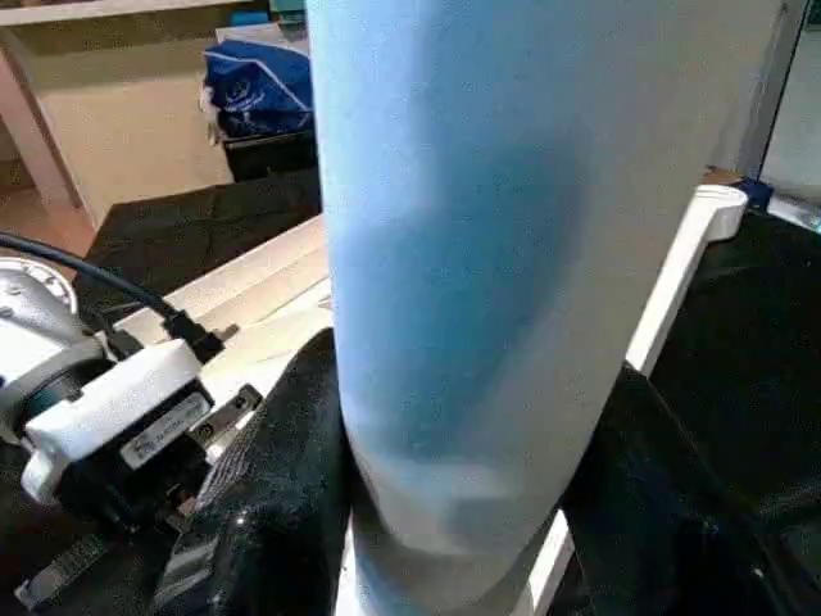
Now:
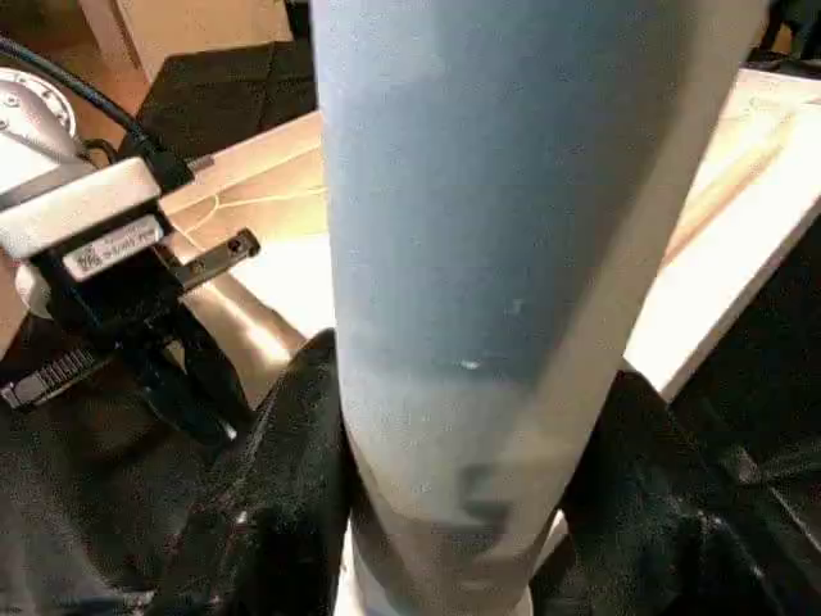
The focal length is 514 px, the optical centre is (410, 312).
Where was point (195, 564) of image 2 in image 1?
on the gripper
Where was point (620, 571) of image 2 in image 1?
on the gripper
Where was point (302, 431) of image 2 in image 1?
on the gripper
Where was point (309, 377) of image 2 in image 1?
on the gripper
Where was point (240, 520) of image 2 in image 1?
on the gripper
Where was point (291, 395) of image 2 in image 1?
on the gripper
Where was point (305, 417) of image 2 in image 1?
on the gripper
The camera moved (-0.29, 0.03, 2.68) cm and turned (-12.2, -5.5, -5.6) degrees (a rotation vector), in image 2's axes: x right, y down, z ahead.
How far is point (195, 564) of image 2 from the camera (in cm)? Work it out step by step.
In image 1: it moves with the camera, so can't triangulate
Estimated depth ≈ 5.1 cm
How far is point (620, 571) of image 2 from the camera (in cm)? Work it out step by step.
In image 1: it moves with the camera, so can't triangulate
Estimated depth ≈ 7.0 cm
